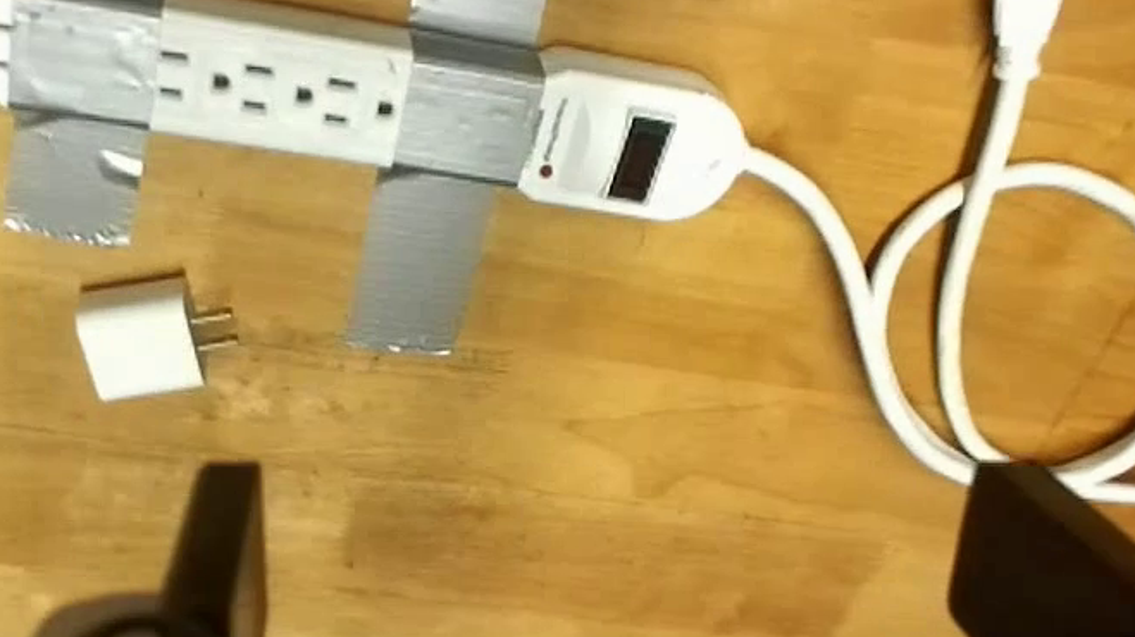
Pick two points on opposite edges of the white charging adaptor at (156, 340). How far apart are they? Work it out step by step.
Actual size ≈ 4.6 cm
Opposite edges: (147, 281), (164, 392)
Size in pixels = √((164 − 147)² + (392 − 281)²) = 112 px
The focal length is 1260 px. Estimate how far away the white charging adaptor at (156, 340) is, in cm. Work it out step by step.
Depth = focal length × actual size ÷ size in pixels = 1260 × 4.6 ÷ 112 = 51.8 cm
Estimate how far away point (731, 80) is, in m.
0.476
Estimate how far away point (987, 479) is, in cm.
15.7
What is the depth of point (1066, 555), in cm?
13.7
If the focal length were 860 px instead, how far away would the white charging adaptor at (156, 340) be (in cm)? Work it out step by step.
Depth = focal length × actual size ÷ size in pixels = 860 × 4.6 ÷ 112 = 35.3 cm
